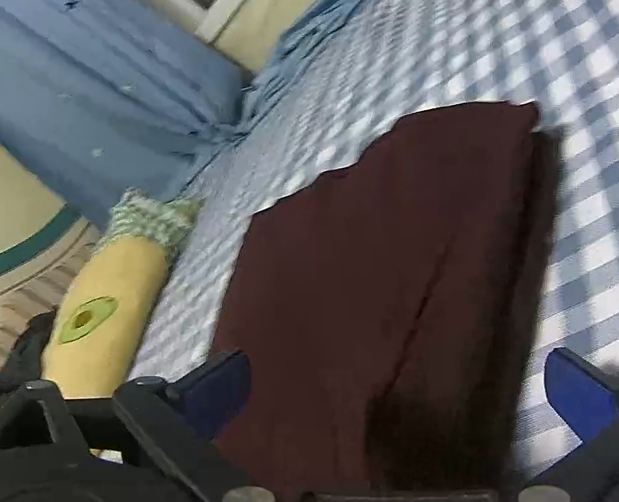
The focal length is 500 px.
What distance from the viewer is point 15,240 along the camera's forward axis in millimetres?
1656

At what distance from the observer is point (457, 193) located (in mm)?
242

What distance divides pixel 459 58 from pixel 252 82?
3.439 feet

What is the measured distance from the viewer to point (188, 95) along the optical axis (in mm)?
1305

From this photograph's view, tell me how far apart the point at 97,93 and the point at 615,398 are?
1.631 metres

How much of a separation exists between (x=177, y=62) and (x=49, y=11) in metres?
0.436

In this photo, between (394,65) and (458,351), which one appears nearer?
(458,351)

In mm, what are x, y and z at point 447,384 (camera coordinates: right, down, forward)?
(49, 49, 172)

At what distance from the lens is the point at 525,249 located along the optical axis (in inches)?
8.29

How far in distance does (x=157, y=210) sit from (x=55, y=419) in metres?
1.170

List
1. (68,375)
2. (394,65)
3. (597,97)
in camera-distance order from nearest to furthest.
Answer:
(597,97), (394,65), (68,375)

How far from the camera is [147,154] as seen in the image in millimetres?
1680

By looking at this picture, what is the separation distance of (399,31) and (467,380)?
602 millimetres

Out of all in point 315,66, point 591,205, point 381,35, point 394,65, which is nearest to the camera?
point 591,205

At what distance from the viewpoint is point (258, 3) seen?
4.114 ft

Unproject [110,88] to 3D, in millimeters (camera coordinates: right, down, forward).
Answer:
(-636, -489, 1422)

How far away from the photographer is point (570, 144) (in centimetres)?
23.0

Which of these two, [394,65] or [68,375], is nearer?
[394,65]

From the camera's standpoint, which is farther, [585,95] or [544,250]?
[585,95]

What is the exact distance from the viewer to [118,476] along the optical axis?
2.41 inches

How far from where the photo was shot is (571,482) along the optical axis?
0.055 m

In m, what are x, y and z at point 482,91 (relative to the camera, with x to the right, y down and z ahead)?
(0.125, -0.119, 0.344)

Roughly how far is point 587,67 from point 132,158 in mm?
1668
